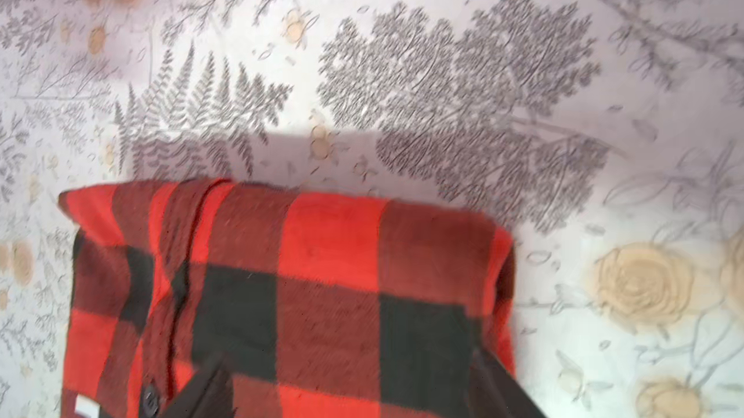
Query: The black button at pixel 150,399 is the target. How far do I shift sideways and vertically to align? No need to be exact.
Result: Left by 9 centimetres / down by 9 centimetres.
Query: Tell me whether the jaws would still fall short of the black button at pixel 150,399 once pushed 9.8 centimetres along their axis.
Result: No.
